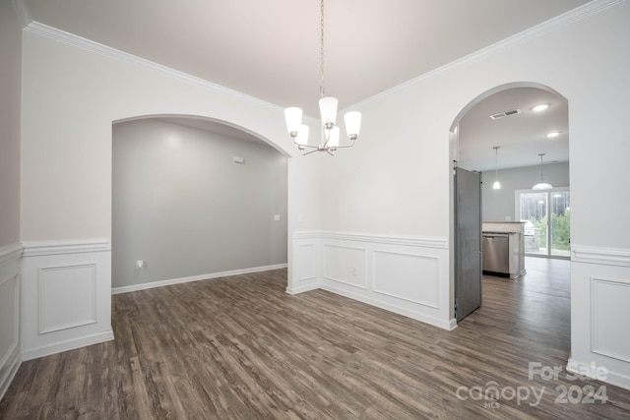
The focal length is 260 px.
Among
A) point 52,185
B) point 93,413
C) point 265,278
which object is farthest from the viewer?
point 265,278

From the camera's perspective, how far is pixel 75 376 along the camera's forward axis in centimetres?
214

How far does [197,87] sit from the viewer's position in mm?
3387

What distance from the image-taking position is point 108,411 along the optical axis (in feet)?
5.76

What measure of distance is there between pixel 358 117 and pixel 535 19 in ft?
6.05

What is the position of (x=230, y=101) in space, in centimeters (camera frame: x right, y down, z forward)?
(-119, -153, 369)

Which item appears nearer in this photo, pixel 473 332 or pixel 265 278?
pixel 473 332

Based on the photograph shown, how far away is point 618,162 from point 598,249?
695mm

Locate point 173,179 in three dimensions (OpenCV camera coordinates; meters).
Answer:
(-2.68, -0.58, 4.96)

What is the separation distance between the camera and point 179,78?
3234mm

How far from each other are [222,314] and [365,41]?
3.62m

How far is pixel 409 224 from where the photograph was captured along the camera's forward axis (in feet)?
11.1

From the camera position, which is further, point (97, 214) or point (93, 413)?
point (97, 214)

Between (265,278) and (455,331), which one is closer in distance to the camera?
(455,331)

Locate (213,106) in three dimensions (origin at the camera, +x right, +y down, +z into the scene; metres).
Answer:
(-1.37, -1.39, 3.52)

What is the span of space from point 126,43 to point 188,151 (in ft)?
8.36

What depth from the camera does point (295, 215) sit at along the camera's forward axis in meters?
4.41

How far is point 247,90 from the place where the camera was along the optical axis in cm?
367

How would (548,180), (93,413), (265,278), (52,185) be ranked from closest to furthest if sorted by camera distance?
(93,413)
(52,185)
(265,278)
(548,180)

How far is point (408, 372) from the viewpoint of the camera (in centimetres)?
219

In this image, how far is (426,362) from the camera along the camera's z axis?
2.33 metres

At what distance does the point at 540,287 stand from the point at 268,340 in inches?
199

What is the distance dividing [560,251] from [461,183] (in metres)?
8.05
